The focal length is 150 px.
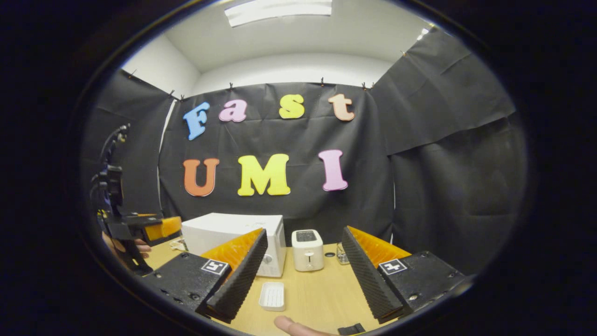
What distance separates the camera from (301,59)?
51.62 inches

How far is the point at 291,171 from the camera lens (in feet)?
3.218

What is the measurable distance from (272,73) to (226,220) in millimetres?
1488

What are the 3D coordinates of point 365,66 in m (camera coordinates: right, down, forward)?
(0.886, -1.598, 1.370)

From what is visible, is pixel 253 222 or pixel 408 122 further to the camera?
pixel 408 122

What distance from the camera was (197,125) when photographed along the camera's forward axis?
94.3 cm

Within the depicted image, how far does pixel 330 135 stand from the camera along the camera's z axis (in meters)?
1.020

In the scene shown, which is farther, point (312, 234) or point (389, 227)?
point (389, 227)

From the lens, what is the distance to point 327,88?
3.620ft

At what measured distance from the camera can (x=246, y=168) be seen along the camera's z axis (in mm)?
977

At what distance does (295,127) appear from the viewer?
3.352 feet

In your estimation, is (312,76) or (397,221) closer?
(397,221)

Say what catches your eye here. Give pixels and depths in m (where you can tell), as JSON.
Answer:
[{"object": "small white ribbed tray", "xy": [272, 296]}, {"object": "white toaster", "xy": [307, 249], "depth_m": 0.519}]

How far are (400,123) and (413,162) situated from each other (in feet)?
1.010

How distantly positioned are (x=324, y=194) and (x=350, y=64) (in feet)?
6.012

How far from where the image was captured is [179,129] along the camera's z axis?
2.932ft

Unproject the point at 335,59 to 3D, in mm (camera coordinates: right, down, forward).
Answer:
(461, -1642, 1384)

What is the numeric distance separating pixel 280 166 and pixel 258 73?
3.715 ft
